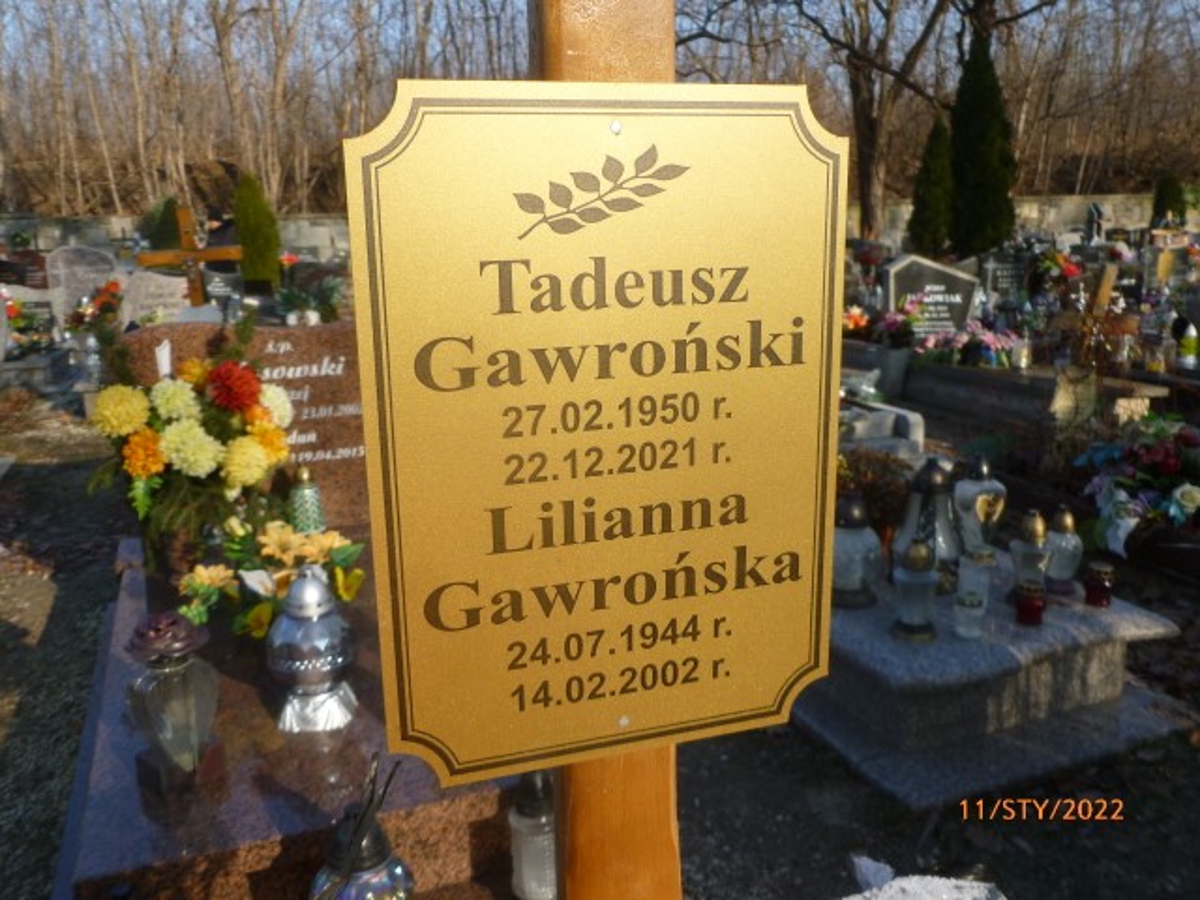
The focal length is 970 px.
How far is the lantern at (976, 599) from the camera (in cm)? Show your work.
Endpoints: (978, 551), (966, 638)
True span ≈ 20.5 cm
Span in pixels = √((978 - 966)² + (638 - 551)²) = 88 px
Distance from the camera = focal length · true span / span in pixels = 970 · 20.5 / 88 = 226.0 cm
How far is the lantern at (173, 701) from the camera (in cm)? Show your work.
Endpoints: (170, 611), (170, 789)
True span ≈ 29.2 cm
Span in pixels = 789 - 611 = 178 px
Distance from the camera = focal length · true span / span in pixels = 970 · 29.2 / 178 = 159.1 cm
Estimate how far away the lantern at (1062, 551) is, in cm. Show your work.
Endpoints: (1065, 506), (1063, 596)
True span ≈ 23.9 cm
Span in pixels = √((1065 - 1063)² + (596 - 506)²) = 90 px
Distance from the camera = focal length · true span / span in pixels = 970 · 23.9 / 90 = 257.6 cm
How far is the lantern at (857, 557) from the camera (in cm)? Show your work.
Endpoints: (858, 494), (854, 608)
True span ≈ 28.4 cm
Span in pixels = √((858 - 854)² + (608 - 494)²) = 114 px
Distance from the camera = focal length · true span / span in pixels = 970 · 28.4 / 114 = 241.6 cm
